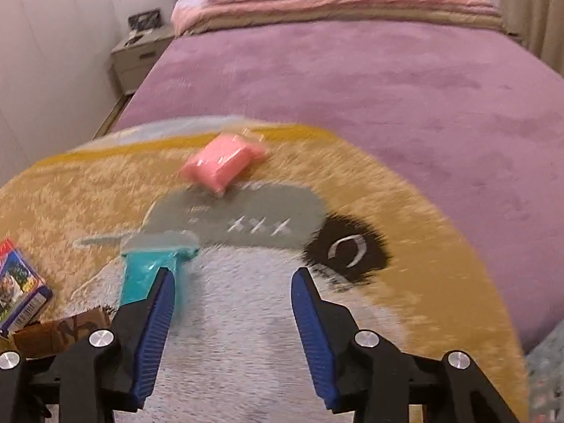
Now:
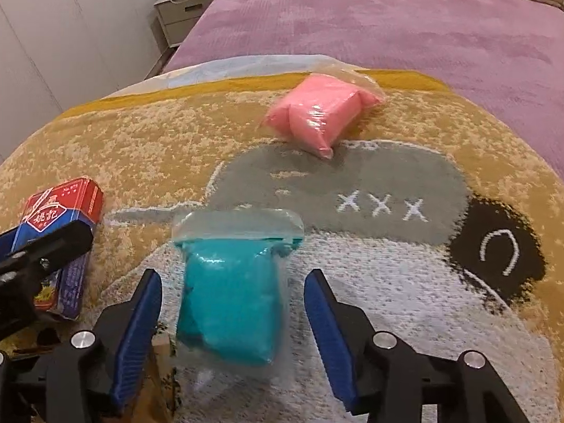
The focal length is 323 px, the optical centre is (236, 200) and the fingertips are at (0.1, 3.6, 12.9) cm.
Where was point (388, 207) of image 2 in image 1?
[263, 226]
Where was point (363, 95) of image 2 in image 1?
[249, 150]
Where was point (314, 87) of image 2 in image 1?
[218, 145]
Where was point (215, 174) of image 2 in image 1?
[150, 210]
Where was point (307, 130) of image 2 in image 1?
[208, 178]
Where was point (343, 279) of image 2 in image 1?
[227, 274]
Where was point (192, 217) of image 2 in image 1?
[132, 240]
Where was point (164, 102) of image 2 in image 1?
[115, 158]
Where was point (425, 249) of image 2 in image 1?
[287, 252]
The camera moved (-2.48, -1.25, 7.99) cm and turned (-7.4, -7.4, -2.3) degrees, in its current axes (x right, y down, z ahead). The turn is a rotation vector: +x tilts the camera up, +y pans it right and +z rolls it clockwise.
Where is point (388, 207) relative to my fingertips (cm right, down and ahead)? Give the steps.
In image 1: (263, 226)
Lens distortion: too large to triangulate
Depth ≈ 14.0 cm
Right of the camera ≈ 7.2 cm
Down from the camera ≈ 0.4 cm
Offset = (right, down, depth) − fingertips = (7.2, 0.4, 14.0) − (0.1, 3.6, 12.9) = (7.1, -3.2, 1.1) cm
Between the fingers? no
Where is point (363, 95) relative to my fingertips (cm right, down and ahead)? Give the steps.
In image 1: (249, 150)
Lens distortion: too large to triangulate
Depth ≈ 16.6 cm
Right of the camera ≈ 7.2 cm
Down from the camera ≈ -5.9 cm
Offset = (right, down, depth) − fingertips = (7.2, -5.9, 16.6) − (0.1, 3.6, 12.9) = (7.1, -9.5, 3.7) cm
Between the fingers? no
